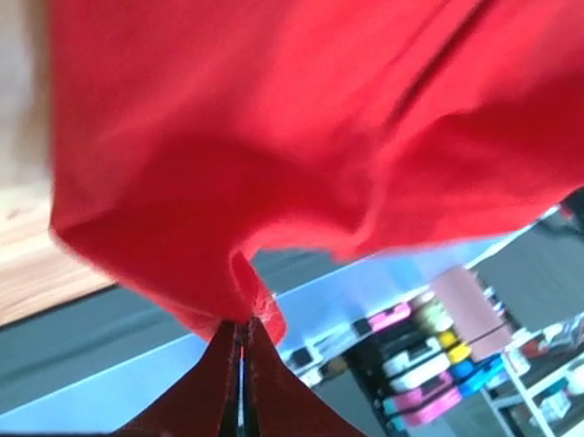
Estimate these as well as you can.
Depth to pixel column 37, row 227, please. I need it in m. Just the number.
0.154
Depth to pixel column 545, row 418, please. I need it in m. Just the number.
4.232
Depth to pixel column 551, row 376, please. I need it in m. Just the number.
4.345
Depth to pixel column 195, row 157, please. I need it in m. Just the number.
0.157
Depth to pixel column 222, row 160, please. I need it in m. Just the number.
0.164
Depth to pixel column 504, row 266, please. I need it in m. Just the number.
2.882
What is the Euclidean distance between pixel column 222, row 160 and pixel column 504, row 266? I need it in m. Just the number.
2.932
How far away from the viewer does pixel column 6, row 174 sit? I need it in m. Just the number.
0.127
